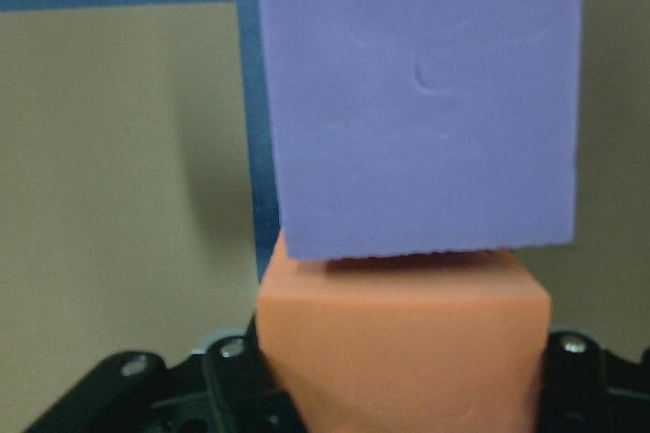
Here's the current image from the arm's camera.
**In the end effector frame, what up/down move lines me up with the purple block located at (x=423, y=51), in inches? Round it. Tell me briefly.**
3 in up relative to the gripper axis.

**How far away is the orange block located at (x=418, y=342) from the hand's fingertips, in inches? Round it. Tell me briefly.**
approx 2 in

